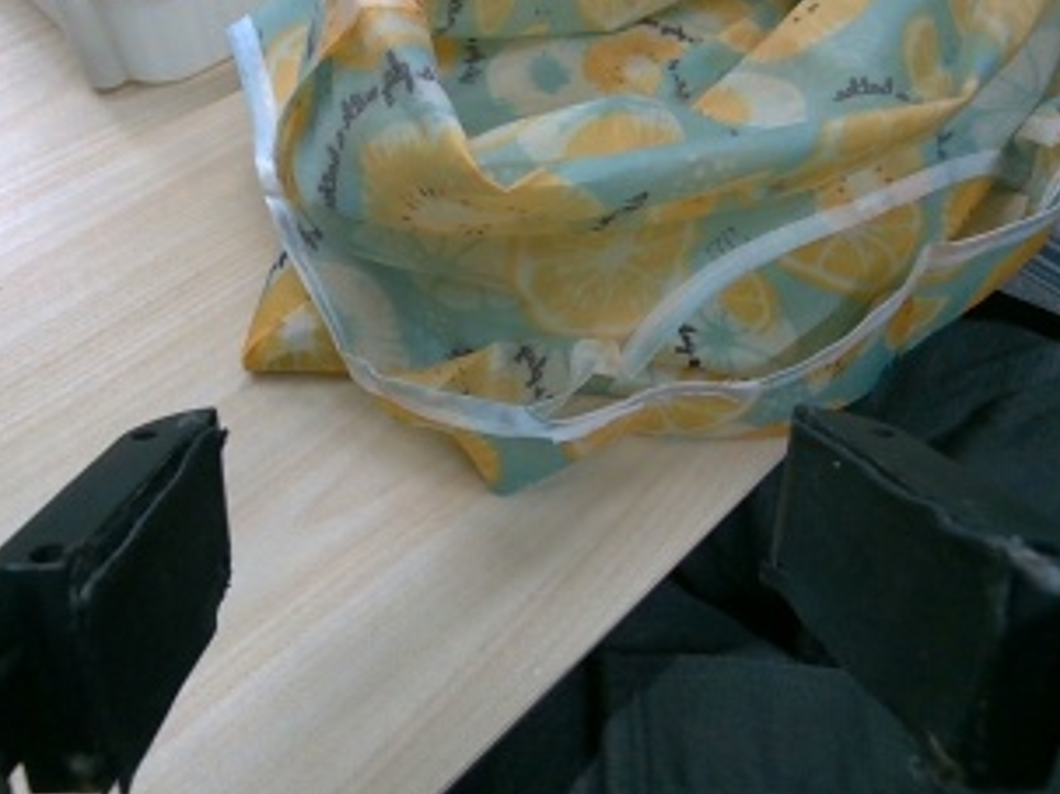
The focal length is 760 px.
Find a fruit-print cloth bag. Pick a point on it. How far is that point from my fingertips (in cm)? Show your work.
Where the fingertips would meet: pixel (509, 446), depth ≈ 11.4 cm
Fruit-print cloth bag: pixel (648, 194), depth ≈ 13.9 cm
Forward = object depth - fingertip depth = 13.9 - 11.4 = 2.5 cm
Right of the fingertips ≈ 2.8 cm
Down from the fingertips ≈ -4.4 cm
Total distance = √(forward² + right² + down²) = √(2.5² + 2.8² + (-4.4)²) = 5.8 cm
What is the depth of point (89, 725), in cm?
6.9
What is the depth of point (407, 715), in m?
0.17
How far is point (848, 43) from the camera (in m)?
0.20
